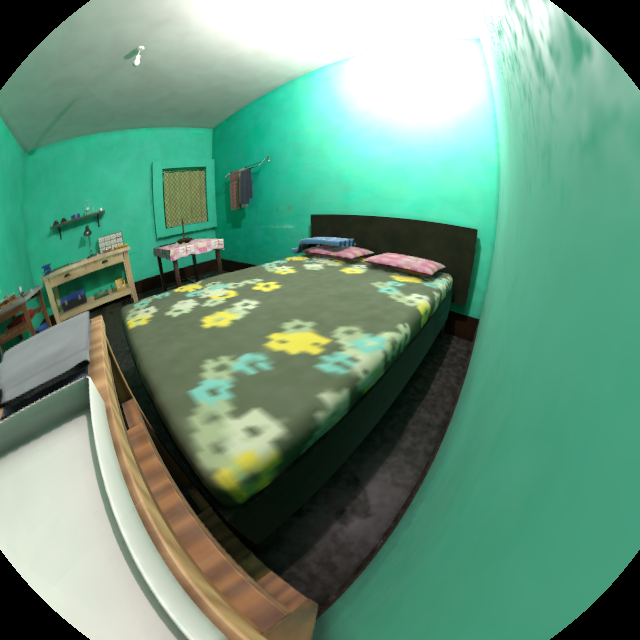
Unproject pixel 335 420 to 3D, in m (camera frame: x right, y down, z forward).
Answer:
(0.040, 0.257, 0.570)

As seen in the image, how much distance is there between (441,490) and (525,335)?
23.3 centimetres

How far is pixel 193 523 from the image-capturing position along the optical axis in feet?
0.724

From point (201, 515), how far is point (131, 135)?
14.862 ft

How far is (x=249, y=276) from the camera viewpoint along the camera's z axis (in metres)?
1.516

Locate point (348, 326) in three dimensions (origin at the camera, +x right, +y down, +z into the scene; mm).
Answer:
(103, 23, 851)

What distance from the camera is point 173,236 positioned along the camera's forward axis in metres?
3.270

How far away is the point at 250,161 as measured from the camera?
8.835ft

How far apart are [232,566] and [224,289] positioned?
1.282 meters

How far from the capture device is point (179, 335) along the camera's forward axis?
79.6cm

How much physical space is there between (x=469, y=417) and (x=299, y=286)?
1.092 meters

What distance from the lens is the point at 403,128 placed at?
1445 mm

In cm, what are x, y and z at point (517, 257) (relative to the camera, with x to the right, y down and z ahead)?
(31.6, -10.0, 27.8)

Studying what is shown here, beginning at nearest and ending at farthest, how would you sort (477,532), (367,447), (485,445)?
(477,532)
(485,445)
(367,447)

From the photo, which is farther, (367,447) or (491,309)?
(367,447)

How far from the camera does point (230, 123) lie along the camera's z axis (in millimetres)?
2666

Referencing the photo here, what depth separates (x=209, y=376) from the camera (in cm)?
59.3

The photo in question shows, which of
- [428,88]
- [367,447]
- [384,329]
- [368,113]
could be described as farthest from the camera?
[368,113]

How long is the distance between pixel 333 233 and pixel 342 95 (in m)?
1.509

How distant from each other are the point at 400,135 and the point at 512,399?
217.0 cm

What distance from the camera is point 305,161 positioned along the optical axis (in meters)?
2.179

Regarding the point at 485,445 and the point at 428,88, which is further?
the point at 428,88

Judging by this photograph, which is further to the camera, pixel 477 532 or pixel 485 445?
pixel 485 445
